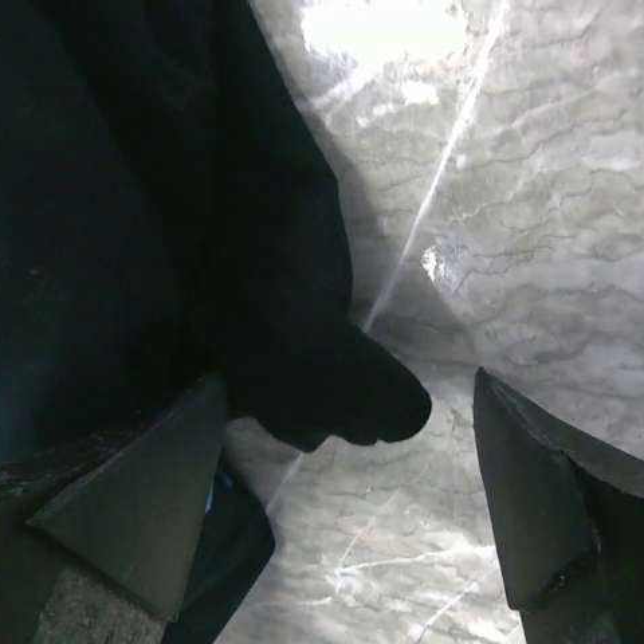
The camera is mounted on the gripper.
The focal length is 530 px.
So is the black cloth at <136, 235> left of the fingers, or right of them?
Left
